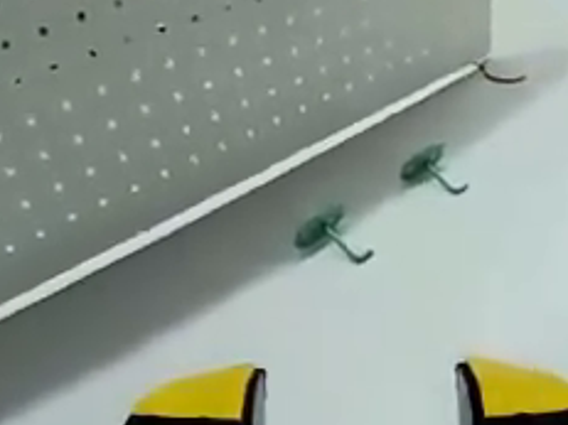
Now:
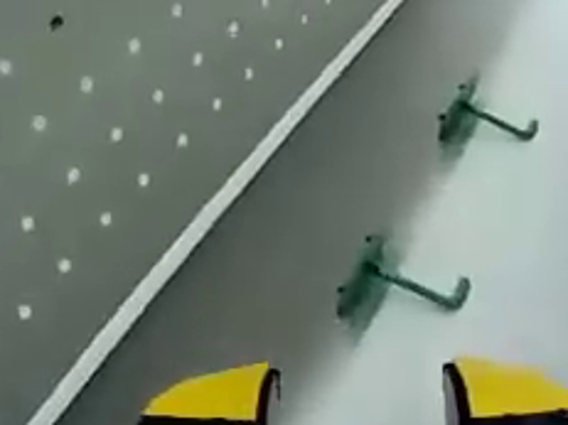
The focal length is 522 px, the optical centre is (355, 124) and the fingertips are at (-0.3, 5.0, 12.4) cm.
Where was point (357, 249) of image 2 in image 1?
[324, 220]
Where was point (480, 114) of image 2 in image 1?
[434, 172]
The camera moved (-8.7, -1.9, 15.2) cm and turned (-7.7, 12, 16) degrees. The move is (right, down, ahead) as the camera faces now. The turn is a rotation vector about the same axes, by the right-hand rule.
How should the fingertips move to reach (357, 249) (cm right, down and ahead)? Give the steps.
In image 1: (324, 220)
Lens distortion: small
Corrected for the turn = (324, 220) rotated by (7.7, -12, -16) degrees = (233, 171)
Parallax in x = 233 - 357 = -124 px
Pixels from centre = 233 - 355 = -122 px
Depth = (focal length * move right - pixels from centre * move ahead) / parallax = (522 * (-8.7) - (-122) * 15.2) / (-124) = (-4541.4 - (-1854.4)) / (-124) = -2687 / (-124) = 21.7 cm
Right of the camera = (x - centre x) * depth / focal length = (357 - 355) * 21.7 / 522 = 0.1 cm
Down from the camera = (y - centre y) * depth / focal length = (249 - 124) * 21.7 / 522 = 5.2 cm
Offset = (right, down, depth) - fingertips = (0.1, 5.2, 21.7) - (-0.3, 5.0, 12.4) = (0.4, 0.2, 9.3) cm
Would closing now pinch that exact spot? no
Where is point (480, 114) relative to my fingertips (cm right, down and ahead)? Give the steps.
In image 1: (434, 172)
Lens distortion: small
Corrected for the turn = (434, 172) rotated by (7.7, -12, -16) degrees = (326, 94)
Parallax in x = 326 - 480 = -154 px
Pixels from centre = 326 - 355 = -29 px
Depth = (focal length * move right - pixels from centre * move ahead) / parallax = (522 * (-8.7) - (-29) * 15.2) / (-154) = (-4541.4 - (-440.8)) / (-154) = -4100.6 / (-154) = 26.6 cm
Right of the camera = (x - centre x) * depth / focal length = (480 - 355) * 26.6 / 522 = 6.4 cm
Down from the camera = (y - centre y) * depth / focal length = (114 - 124) * 26.6 / 522 = -0.5 cm
Offset = (right, down, depth) - fingertips = (6.4, -0.5, 26.6) - (-0.3, 5.0, 12.4) = (6.7, -5.5, 14.2) cm
Would closing now pinch that exact spot? no
